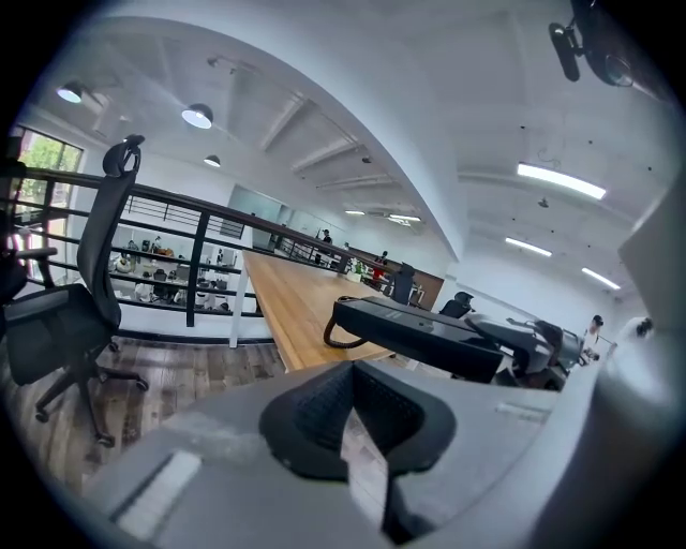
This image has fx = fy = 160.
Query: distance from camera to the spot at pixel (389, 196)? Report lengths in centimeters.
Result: The spot at pixel (389, 196) sits about 491.7 cm away.
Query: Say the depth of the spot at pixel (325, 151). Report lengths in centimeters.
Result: The spot at pixel (325, 151) sits about 385.1 cm away.
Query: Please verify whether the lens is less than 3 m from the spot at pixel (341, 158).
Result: No
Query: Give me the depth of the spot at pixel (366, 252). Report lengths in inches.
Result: Estimated at 255.8 in.
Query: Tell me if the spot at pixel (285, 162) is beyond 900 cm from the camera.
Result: No
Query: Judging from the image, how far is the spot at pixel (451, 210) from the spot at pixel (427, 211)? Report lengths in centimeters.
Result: I get 112.7 cm.
